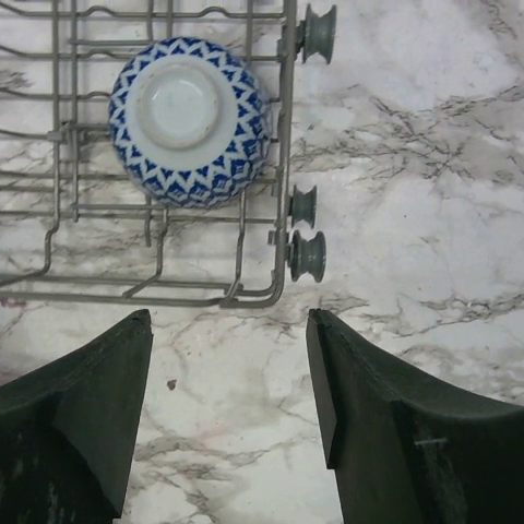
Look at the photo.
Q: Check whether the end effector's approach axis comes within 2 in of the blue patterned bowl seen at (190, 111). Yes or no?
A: Yes.
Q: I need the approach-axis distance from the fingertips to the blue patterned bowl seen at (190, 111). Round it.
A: Approx. 15 cm.
